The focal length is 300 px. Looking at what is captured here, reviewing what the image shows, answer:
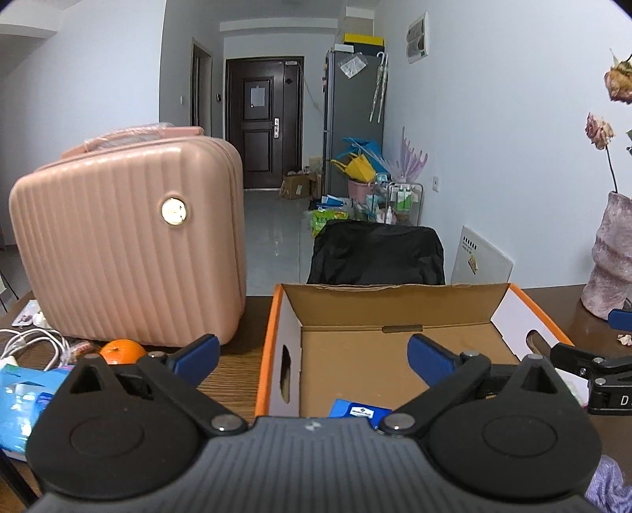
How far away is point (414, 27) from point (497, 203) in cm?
151.2

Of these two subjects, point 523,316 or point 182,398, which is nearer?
point 182,398

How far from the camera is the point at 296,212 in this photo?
3.513 metres

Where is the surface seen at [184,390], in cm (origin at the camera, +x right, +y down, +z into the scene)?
(-3.6, 3.5, 7.1)

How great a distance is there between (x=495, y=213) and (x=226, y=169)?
46.95 inches

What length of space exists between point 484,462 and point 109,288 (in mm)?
345

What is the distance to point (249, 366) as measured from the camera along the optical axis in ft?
1.036

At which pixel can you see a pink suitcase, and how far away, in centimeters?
(130, 237), 24.7 centimeters

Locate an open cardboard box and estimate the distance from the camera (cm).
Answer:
(391, 304), 36.2 cm

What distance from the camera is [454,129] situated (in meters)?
1.359

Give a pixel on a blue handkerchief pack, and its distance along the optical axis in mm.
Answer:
(358,410), 232 mm

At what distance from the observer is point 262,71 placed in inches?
145.53

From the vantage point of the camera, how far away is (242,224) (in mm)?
365

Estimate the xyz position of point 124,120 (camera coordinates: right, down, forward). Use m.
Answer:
(-1.632, -1.234, 1.929)

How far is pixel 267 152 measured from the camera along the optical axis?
169.10 inches

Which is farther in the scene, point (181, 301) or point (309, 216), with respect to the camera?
point (309, 216)

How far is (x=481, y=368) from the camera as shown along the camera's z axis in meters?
0.082

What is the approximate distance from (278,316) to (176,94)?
2889mm

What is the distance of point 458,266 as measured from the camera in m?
1.385

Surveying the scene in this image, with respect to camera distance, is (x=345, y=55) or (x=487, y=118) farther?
(x=345, y=55)
